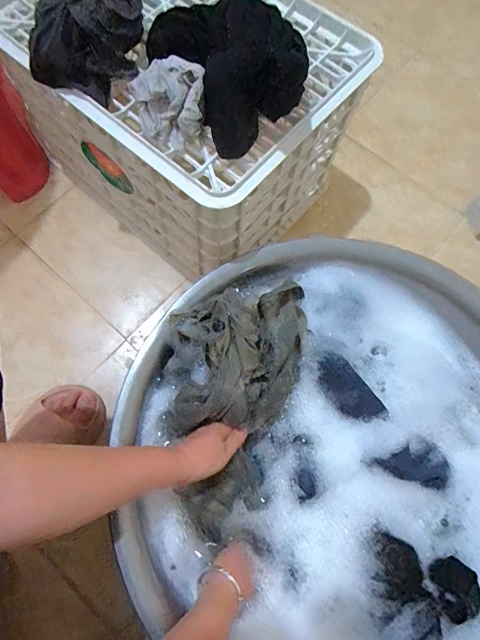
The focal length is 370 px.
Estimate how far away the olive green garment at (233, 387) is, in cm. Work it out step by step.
Endpoints: (243, 292), (215, 543)
True size ≈ 30.9 cm
Size in the image = √((243 - 215)² + (543 - 292)²) = 253 px
Distance = focal length · true size / size in the image = 370 · 30.9 / 253 = 45.2 cm
